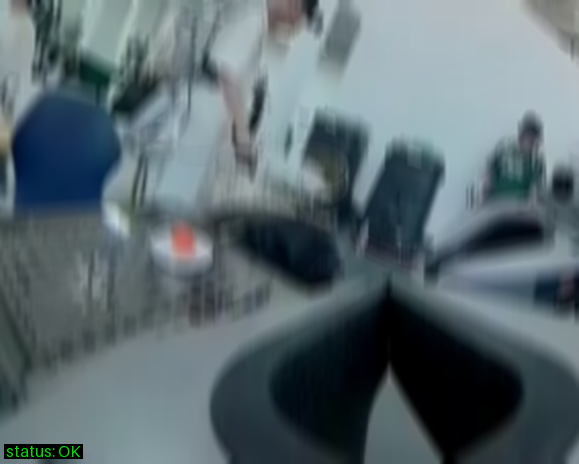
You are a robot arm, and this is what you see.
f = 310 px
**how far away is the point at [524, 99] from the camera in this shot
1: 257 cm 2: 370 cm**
1

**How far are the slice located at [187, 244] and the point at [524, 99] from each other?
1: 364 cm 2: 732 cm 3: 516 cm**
1

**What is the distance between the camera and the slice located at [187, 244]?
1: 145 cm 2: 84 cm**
2

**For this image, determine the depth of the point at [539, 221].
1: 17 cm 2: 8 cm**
1

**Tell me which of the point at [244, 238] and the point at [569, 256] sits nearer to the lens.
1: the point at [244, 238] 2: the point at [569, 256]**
2

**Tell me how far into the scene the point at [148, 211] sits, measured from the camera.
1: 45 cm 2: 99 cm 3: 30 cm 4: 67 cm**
2

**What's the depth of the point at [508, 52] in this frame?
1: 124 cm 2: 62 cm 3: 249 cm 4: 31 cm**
3

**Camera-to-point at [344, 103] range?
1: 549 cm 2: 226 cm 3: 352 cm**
3

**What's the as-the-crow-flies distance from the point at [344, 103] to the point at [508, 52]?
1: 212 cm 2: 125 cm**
1

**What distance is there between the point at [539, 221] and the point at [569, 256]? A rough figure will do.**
4 cm.

